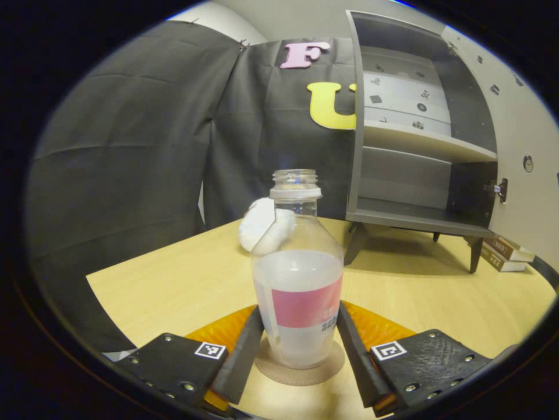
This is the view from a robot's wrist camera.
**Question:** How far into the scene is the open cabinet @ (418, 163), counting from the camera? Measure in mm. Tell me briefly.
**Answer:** The camera sees the open cabinet @ (418, 163) at a depth of 465 millimetres.

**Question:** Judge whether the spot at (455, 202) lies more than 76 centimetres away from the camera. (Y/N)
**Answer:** N.

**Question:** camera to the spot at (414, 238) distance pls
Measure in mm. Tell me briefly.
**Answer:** Relative to the camera, the spot at (414, 238) sits at a depth of 529 millimetres.

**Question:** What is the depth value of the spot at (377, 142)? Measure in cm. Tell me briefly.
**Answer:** Seen from the camera, the spot at (377, 142) lies at a depth of 41.3 centimetres.

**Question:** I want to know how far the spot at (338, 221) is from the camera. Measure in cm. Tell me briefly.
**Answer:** From where the picture was taken, the spot at (338, 221) is about 76.2 centimetres away.

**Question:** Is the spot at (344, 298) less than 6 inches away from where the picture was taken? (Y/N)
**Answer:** N.

